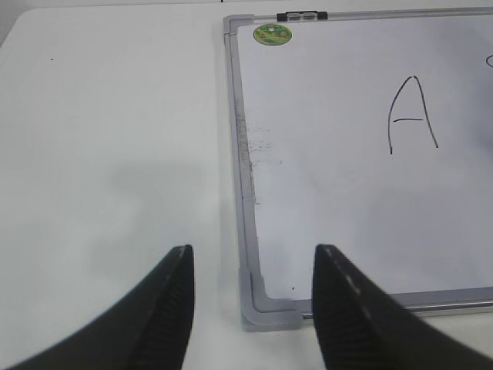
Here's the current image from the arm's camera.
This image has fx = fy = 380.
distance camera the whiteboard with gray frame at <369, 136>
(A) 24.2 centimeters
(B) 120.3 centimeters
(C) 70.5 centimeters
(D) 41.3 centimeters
(D) 41.3 centimeters

